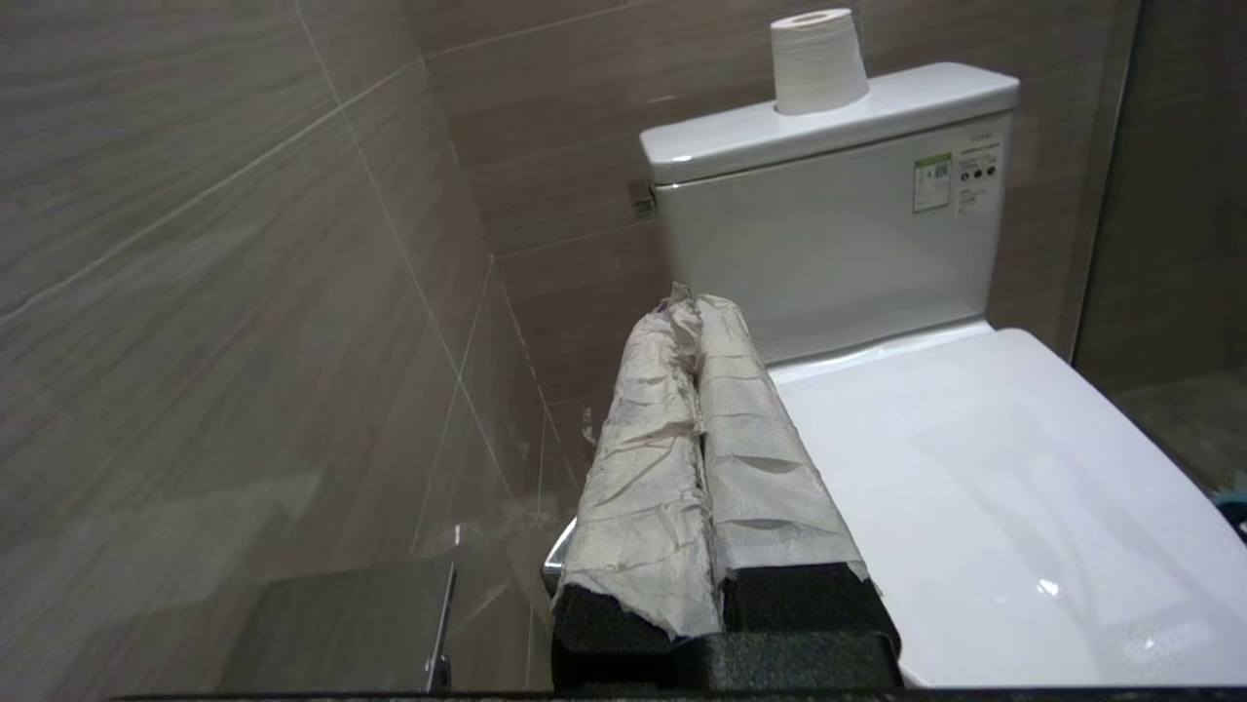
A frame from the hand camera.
> For horizontal centring in the photo, must the paper roll travel left or right?
left
> Is a gripper opening of 800 mm too small to fit around the tank? (Y/N)
N
> Given the tank, is the paper roll down or up from it in the picture?
up
